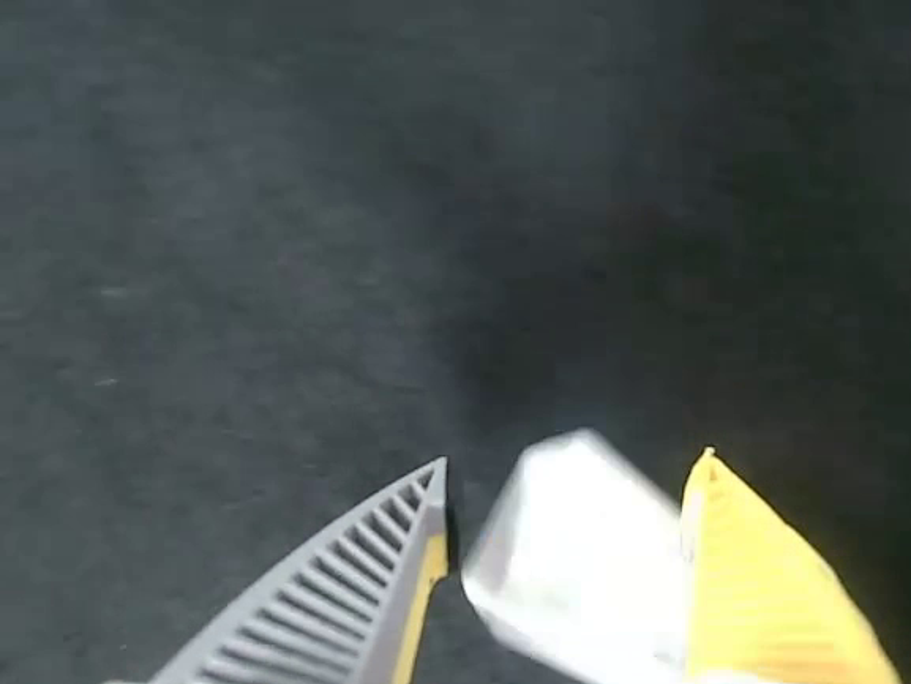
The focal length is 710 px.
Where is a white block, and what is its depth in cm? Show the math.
Position in the image: (577, 586)
Endpoints: (556, 668), (646, 478)
Size in pixels = sqrt((646 - 556)**2 + (668 - 478)**2) = 210 px
Physical size ~ 4.3 cm
Depth = focal length * physical size / size in pixels = 710 * 4.3 / 210 = 14.5 cm
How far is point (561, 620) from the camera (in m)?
0.140
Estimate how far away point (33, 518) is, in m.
0.149
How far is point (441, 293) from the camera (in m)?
0.146
